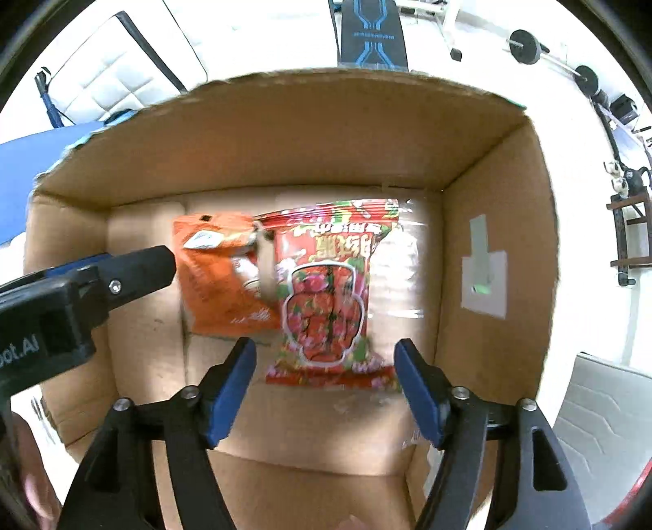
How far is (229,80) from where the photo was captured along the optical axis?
62 millimetres

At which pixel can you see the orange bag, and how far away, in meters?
(222,277), 0.152 meters

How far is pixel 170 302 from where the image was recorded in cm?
18.0

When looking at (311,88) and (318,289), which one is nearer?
(311,88)

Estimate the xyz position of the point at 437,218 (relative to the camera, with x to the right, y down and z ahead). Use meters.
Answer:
(0.076, -0.038, 0.156)

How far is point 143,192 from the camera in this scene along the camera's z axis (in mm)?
158

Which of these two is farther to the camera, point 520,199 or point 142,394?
point 142,394

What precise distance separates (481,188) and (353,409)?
0.551ft

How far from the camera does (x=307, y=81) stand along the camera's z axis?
6.5cm

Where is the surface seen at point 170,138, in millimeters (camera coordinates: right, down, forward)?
(-75, -66, 92)

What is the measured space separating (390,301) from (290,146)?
112mm

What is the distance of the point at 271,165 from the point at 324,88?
7.3 cm

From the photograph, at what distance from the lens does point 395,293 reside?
161mm

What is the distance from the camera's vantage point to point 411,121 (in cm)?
8.3

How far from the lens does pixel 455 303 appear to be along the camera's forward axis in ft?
0.441

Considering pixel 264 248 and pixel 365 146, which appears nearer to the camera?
pixel 365 146

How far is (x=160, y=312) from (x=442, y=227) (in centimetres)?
23.1

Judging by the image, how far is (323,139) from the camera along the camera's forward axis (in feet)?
0.344

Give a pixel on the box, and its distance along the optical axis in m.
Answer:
(489, 228), 0.100 m
